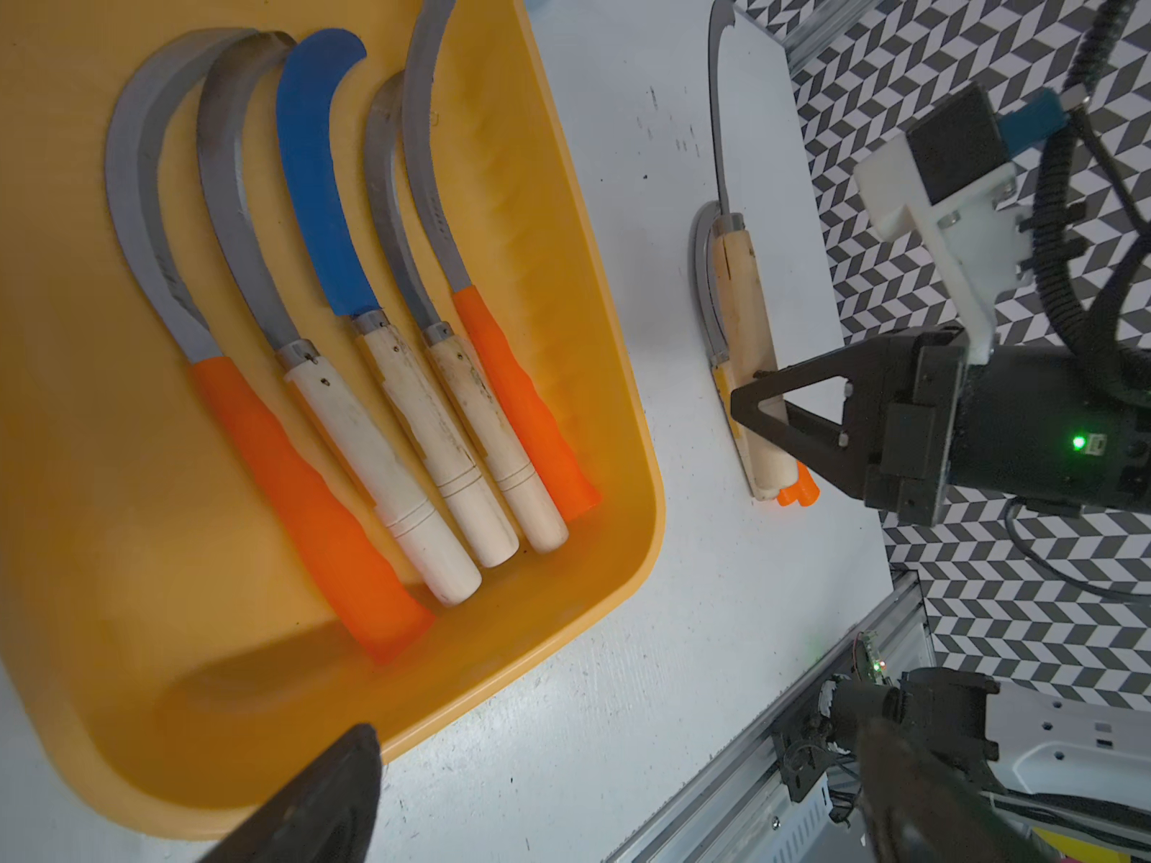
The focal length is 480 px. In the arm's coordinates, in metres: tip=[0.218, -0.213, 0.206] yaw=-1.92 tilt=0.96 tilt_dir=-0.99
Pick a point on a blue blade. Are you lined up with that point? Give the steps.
Blue blade: at (313, 171)
Going straight down, the gripper lands at: (338, 642)
Offset right in the image ~ -0.040 m
Offset up in the image ~ 0.209 m
Image right, in the arm's axes = (cos(yaw), sin(yaw)) = (cos(-1.92), sin(-1.92)) = (-0.342, -0.940)
Image up, in the arm's axes = (-sin(yaw), cos(yaw)) = (0.940, -0.342)
Move = offset right * image right + offset up * image up = -0.040 * (-0.342, -0.940) + 0.209 * (0.940, -0.342) = (0.210, -0.034) m
Target = tip + move = (0.218, -0.213) + (0.210, -0.034) = (0.428, -0.247) m
Length of the move = sqrt(0.210**2 + (-0.034)**2) = 0.213 m
Lined up (within 0.02 m)? 0.213 >= 0.02, so no
